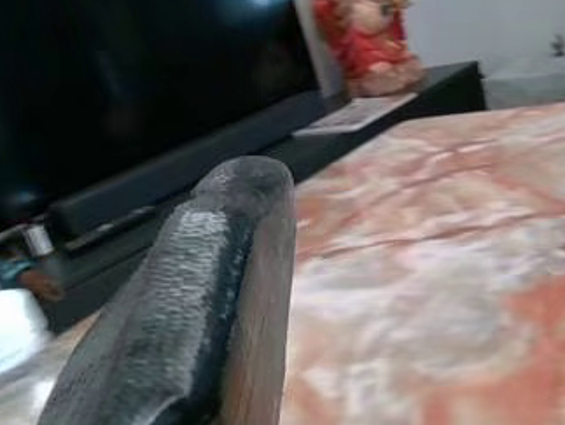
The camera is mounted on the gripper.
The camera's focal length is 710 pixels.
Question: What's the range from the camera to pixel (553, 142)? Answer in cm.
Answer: ~63.3 centimetres

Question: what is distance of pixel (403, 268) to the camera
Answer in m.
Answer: ~0.479 metres

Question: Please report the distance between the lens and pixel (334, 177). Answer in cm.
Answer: ~74.8 centimetres

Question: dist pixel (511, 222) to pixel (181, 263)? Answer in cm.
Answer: ~45.9 centimetres

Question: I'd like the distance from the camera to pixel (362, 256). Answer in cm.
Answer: ~52.2 centimetres

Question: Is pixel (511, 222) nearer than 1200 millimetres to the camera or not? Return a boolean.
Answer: true

